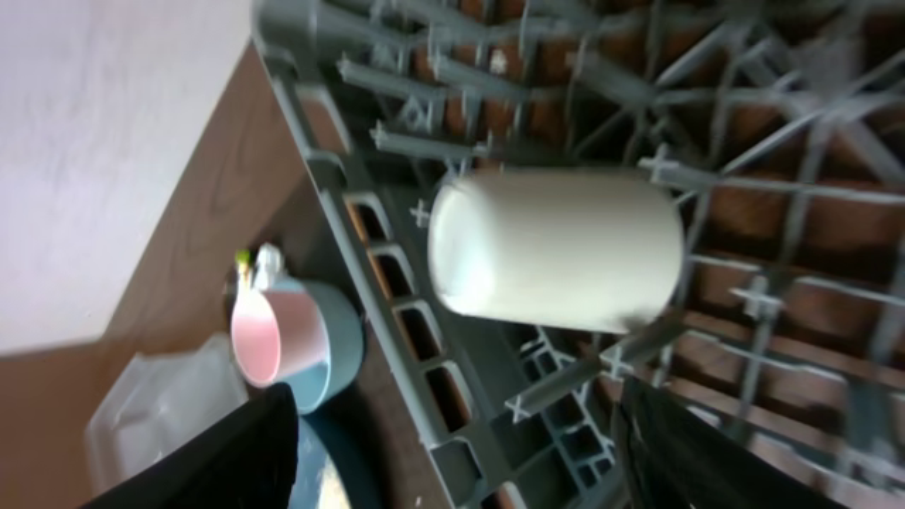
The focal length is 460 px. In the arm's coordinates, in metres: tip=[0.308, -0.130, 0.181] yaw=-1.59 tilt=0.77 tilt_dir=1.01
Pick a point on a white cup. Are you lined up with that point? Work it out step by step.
White cup: at (555, 245)
Spot straight below the gripper: (634, 327)
Offset right in the image ≈ -0.018 m
Offset up in the image ≈ 0.034 m
Image right, in the arm's axes = (cos(yaw), sin(yaw)) = (cos(-1.59), sin(-1.59)) = (-0.019, -1.000)
Image up, in the arm's axes = (-sin(yaw), cos(yaw)) = (1.000, -0.019)
Move = offset right × image right + offset up × image up = -0.018 × (-0.019, -1.000) + 0.034 × (1.000, -0.019) = (0.034, 0.017) m
Goal = tip + move = (0.308, -0.130) + (0.034, 0.017) = (0.342, -0.113) m
Length of the move = √(0.034² + 0.017²) = 0.038 m
Lined up (within 0.02 m)? 0.038 ≥ 0.02, so no
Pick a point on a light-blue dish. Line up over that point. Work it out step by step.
Light-blue dish: at (316, 383)
Spot straight below the gripper: (634, 327)
Offset right in the image ≈ -0.292 m
Offset up in the image ≈ -0.103 m
Image right, in the arm's axes = (cos(yaw), sin(yaw)) = (cos(-1.59), sin(-1.59)) = (-0.019, -1.000)
Image up, in the arm's axes = (-sin(yaw), cos(yaw)) = (1.000, -0.019)
Move = offset right × image right + offset up × image up = -0.292 × (-0.019, -1.000) + (-0.103) × (1.000, -0.019) = (-0.097, 0.294) m
Goal = tip + move = (0.308, -0.130) + (-0.097, 0.294) = (0.211, 0.164) m
Length of the move = √((-0.097)² + 0.294²) = 0.310 m
Lined up before moving (within 0.02 m)? 0.310 ≥ 0.02, so no
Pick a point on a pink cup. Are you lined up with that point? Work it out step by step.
Pink cup: at (277, 323)
Spot straight below the gripper: (634, 327)
Offset right in the image ≈ -0.261 m
Offset up in the image ≈ -0.034 m
Image right, in the arm's axes = (cos(yaw), sin(yaw)) = (cos(-1.59), sin(-1.59)) = (-0.019, -1.000)
Image up, in the arm's axes = (-sin(yaw), cos(yaw)) = (1.000, -0.019)
Move = offset right × image right + offset up × image up = -0.261 × (-0.019, -1.000) + (-0.034) × (1.000, -0.019) = (-0.029, 0.262) m
Goal = tip + move = (0.308, -0.130) + (-0.029, 0.262) = (0.279, 0.132) m
Length of the move = √((-0.029)² + 0.262²) = 0.264 m
Lined up (within 0.02 m)? 0.264 ≥ 0.02, so no
